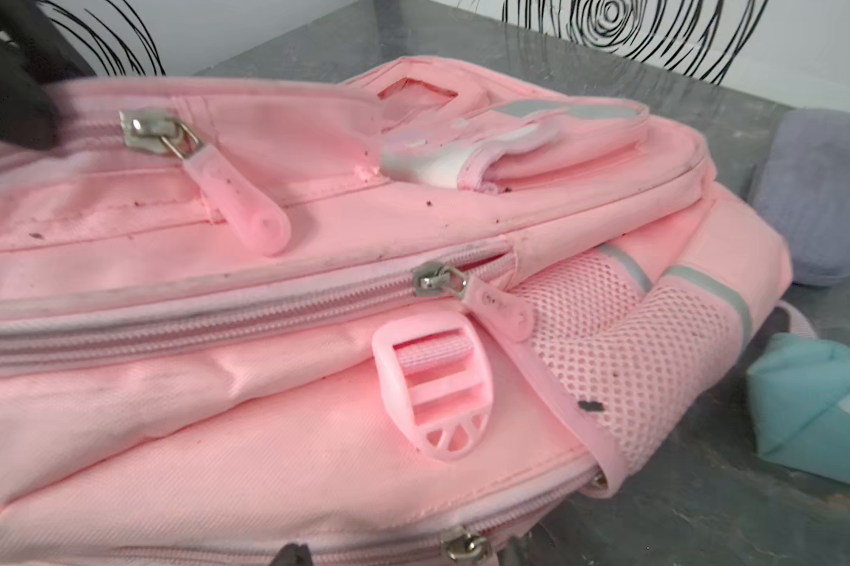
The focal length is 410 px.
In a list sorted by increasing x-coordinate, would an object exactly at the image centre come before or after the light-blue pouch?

before

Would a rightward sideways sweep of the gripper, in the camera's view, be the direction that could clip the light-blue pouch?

yes

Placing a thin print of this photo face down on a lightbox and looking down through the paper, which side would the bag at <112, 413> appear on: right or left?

right

